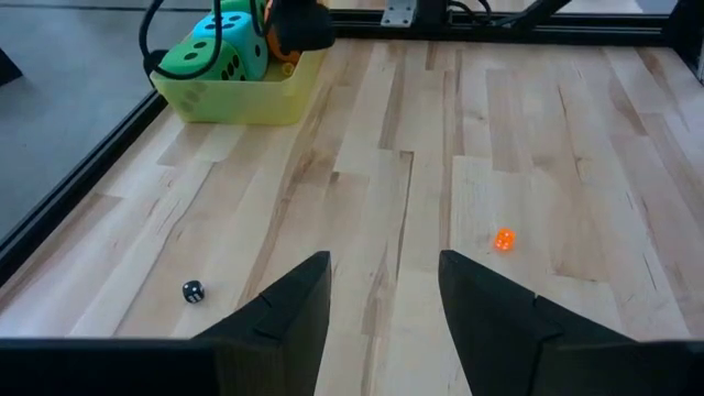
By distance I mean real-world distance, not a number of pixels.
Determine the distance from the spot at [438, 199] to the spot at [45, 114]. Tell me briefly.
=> Estimated: 2.66 metres.
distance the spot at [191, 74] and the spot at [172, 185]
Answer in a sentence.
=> It's about 0.13 metres.
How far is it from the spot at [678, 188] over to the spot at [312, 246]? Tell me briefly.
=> Roughly 0.37 metres.
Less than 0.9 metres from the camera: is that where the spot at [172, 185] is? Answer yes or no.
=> Yes.
